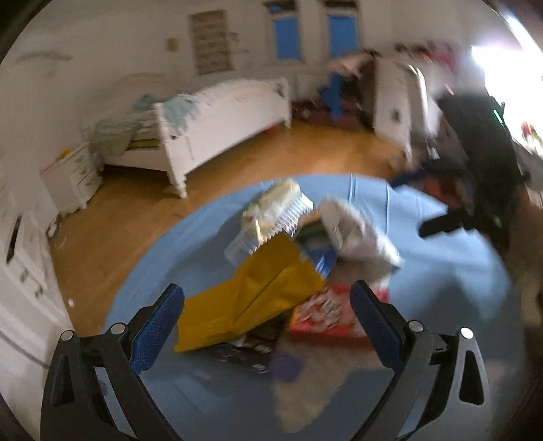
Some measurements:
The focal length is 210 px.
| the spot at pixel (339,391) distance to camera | 5.0 inches. |
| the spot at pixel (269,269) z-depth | 6.1 inches. |
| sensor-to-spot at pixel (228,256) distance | 9.7 inches. |
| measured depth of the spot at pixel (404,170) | 59.7 inches. |
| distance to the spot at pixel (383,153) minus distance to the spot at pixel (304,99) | -46.9 inches. |
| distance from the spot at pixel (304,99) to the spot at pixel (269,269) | 147.7 inches. |
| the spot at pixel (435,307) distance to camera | 6.6 inches. |
